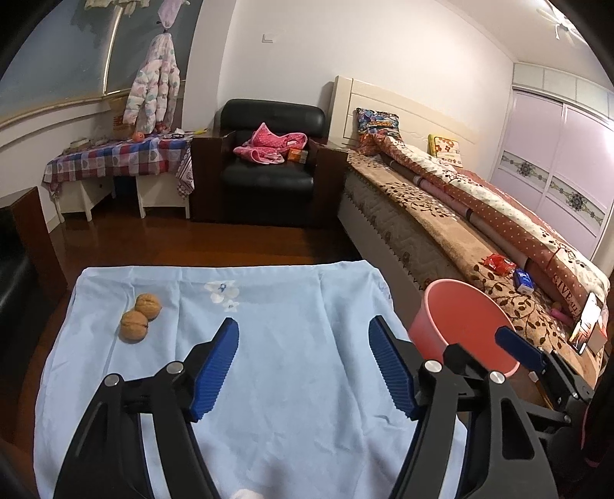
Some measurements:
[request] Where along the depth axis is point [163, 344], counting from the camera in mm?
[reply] 233 millimetres.
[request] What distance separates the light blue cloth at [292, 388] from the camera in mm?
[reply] 231 millimetres.
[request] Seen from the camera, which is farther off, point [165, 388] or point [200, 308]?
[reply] Point [200, 308].
